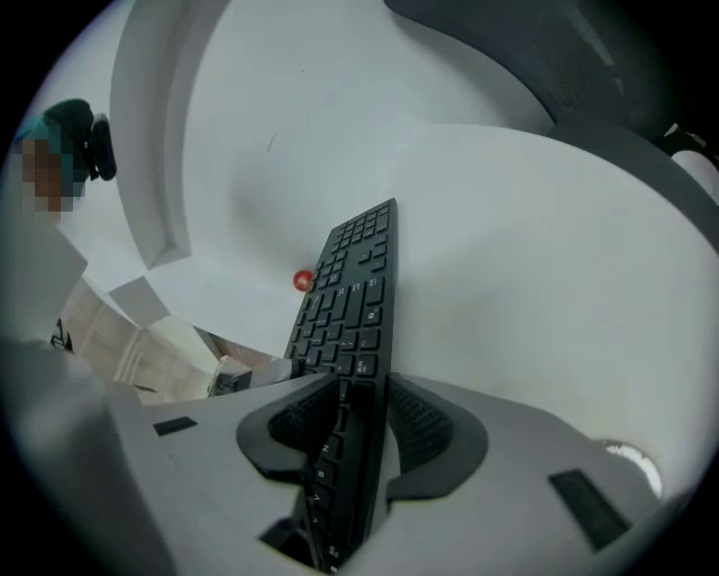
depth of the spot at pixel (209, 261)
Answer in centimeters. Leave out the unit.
61.8

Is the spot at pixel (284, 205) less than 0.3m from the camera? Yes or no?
no

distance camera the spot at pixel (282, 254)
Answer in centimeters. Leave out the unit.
59.3

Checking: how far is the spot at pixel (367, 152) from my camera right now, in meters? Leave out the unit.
0.342

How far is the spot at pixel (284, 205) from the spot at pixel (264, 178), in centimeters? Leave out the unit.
9.6

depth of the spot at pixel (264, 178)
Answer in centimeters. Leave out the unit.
38.3

